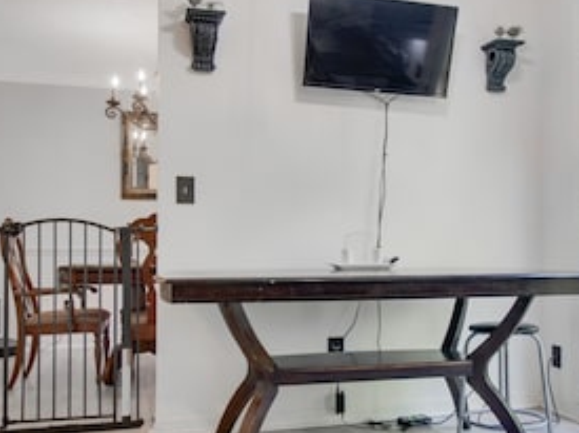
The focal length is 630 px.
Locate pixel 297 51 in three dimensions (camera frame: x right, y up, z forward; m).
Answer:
(0.05, 0.79, 3.09)

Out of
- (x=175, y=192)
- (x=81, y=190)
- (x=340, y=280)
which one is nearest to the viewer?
(x=340, y=280)

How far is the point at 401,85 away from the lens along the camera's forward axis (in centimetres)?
310

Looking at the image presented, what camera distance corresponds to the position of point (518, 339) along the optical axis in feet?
10.9

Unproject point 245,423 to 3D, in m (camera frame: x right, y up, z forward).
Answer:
(-0.15, -0.75, 2.23)

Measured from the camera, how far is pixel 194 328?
9.56ft

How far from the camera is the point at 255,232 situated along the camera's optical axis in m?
3.00

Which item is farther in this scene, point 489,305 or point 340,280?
point 489,305

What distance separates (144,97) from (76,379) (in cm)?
230

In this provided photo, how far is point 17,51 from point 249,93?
10.0 ft

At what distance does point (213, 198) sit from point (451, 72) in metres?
1.41

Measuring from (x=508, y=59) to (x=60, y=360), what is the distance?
13.0 feet

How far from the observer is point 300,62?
10.2ft

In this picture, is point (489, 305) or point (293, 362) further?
point (489, 305)

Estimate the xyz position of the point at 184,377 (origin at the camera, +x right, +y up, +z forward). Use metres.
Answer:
(-0.47, -0.75, 2.89)

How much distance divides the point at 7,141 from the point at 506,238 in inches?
176

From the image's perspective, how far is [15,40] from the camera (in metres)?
5.02

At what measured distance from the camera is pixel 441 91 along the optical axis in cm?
315

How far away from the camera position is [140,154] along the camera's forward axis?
598cm

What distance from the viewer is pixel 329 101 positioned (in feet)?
10.3

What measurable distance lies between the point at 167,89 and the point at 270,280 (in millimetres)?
1314

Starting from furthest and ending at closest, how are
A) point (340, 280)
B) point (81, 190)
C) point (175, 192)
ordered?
point (81, 190), point (175, 192), point (340, 280)

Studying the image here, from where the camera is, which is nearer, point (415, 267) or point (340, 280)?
point (340, 280)
